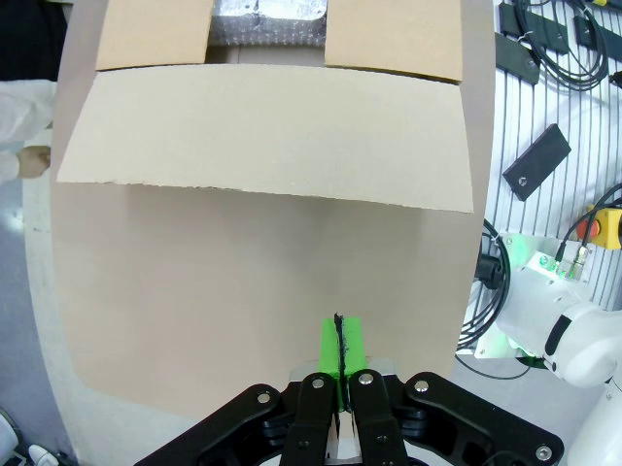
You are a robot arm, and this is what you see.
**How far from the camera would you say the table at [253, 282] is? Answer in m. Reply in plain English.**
The table at [253, 282] is at a depth of 0.428 meters.

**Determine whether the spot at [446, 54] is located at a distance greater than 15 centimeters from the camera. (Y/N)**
Y

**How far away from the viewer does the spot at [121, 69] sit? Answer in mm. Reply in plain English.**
The camera is separated from the spot at [121, 69] by 283 millimeters.

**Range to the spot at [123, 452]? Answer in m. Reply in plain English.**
The spot at [123, 452] has a depth from the camera of 1.604 meters.

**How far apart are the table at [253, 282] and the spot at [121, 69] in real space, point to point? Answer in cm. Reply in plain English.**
In the real scene, the table at [253, 282] and the spot at [121, 69] are separated by 28.6 centimeters, point to point.

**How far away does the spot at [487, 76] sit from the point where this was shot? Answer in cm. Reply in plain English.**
From the lens, the spot at [487, 76] is about 36.3 centimeters away.

